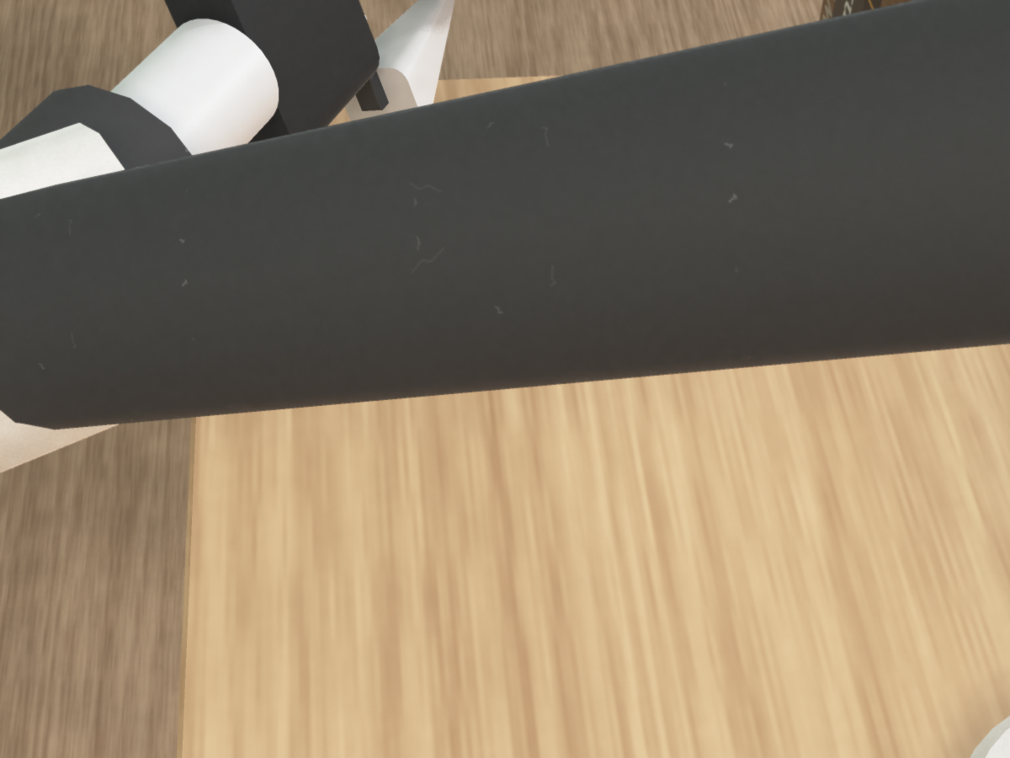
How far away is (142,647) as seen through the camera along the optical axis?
1.388 meters

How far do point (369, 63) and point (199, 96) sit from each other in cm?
9.8

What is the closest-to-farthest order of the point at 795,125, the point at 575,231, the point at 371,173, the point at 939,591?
the point at 795,125, the point at 575,231, the point at 371,173, the point at 939,591

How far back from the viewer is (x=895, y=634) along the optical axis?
581 millimetres

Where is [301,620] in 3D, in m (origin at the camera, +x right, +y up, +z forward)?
(-0.068, -0.080, 0.580)

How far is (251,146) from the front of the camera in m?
0.394

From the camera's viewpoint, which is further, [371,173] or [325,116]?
[325,116]

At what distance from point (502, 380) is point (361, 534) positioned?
0.251 metres

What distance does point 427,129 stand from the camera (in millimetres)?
357

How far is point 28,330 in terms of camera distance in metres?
0.418

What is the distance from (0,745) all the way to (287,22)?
2.982 feet

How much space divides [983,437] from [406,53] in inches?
10.00

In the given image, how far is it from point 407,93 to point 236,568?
0.180 metres

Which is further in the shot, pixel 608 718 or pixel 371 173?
pixel 608 718

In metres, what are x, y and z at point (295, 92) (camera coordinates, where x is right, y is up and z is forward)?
(-0.069, 0.094, 0.573)

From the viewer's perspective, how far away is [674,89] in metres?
0.320

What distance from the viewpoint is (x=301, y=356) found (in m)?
0.377

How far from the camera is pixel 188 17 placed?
55.6cm

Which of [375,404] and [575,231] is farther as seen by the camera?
[375,404]

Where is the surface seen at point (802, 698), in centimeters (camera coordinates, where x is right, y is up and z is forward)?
(9.6, -10.3, 56.3)

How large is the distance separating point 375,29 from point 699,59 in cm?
168.2

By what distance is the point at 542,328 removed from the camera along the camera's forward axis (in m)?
0.339

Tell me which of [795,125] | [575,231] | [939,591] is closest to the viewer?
[795,125]
